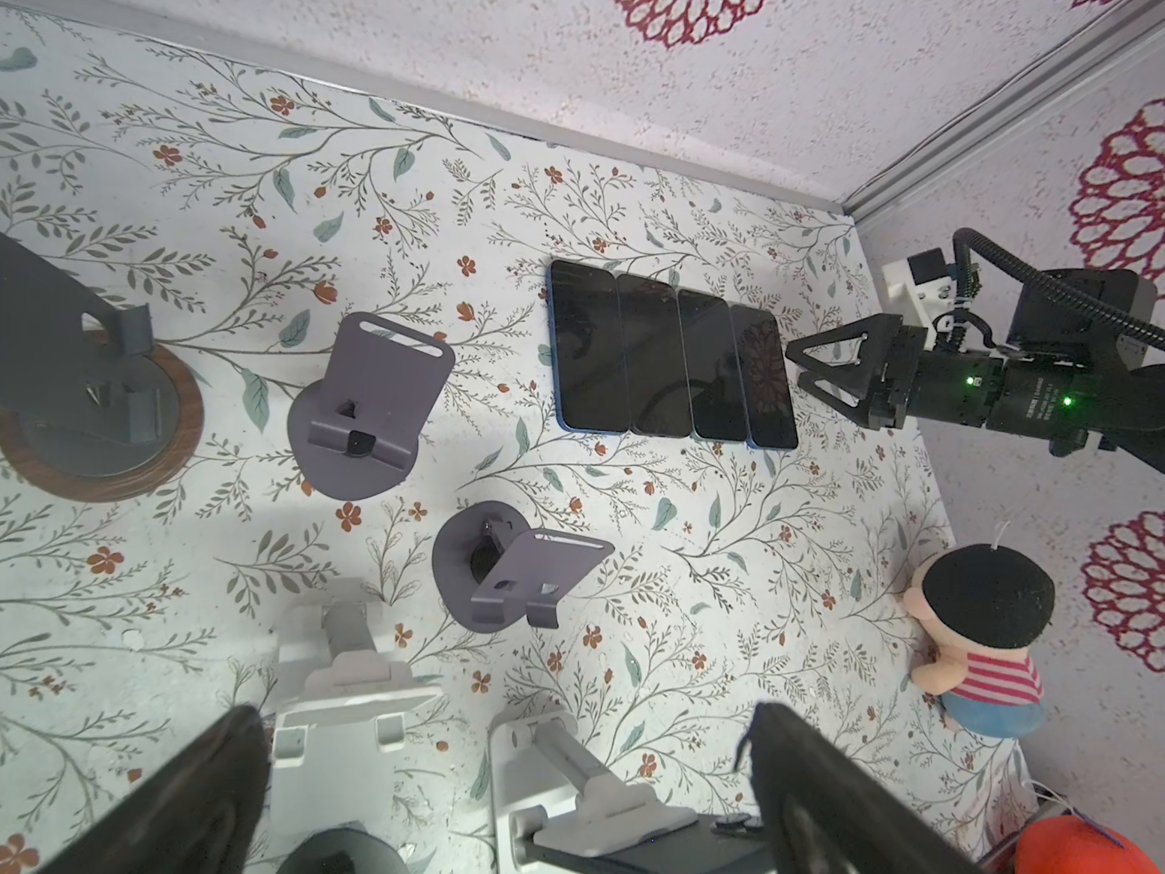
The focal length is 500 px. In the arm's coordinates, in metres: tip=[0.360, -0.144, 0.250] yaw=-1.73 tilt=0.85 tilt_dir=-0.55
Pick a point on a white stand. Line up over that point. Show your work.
White stand: pixel (349, 692)
Where the gripper would land: (377, 668)
Gap right in the image ≈ -0.012 m
Gap up in the image ≈ -0.007 m
Image right, in the arm's axes = (cos(yaw), sin(yaw)) = (cos(-1.73), sin(-1.73)) = (-0.159, -0.987)
Image up, in the arm's axes = (-sin(yaw), cos(yaw)) = (0.987, -0.159)
Move = gap right * image right + gap up * image up = -0.012 * (-0.159, -0.987) + (-0.007) * (0.987, -0.159) = (-0.005, 0.013) m
Target = tip + move = (0.360, -0.144) + (-0.005, 0.013) = (0.355, -0.131) m
Length of the move = sqrt((-0.005)^2 + 0.013^2) = 0.014 m
Lined up before moving (within 0.02 m)? 0.014 < 0.02, so yes
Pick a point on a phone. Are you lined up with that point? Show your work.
Phone: pixel (659, 401)
Where the gripper would land: (377, 668)
Gap right in the image ≈ 0.253 m
Gap up in the image ≈ 0.195 m
Image right, in the arm's axes = (cos(yaw), sin(yaw)) = (cos(-1.73), sin(-1.73)) = (-0.159, -0.987)
Image up, in the arm's axes = (-sin(yaw), cos(yaw)) = (0.987, -0.159)
Move = gap right * image right + gap up * image up = 0.253 * (-0.159, -0.987) + 0.195 * (0.987, -0.159) = (0.152, -0.281) m
Target = tip + move = (0.360, -0.144) + (0.152, -0.281) = (0.512, -0.425) m
Length of the move = sqrt(0.152^2 + (-0.281)^2) = 0.319 m
Lined up (within 0.02 m)? 0.319 >= 0.02, so no
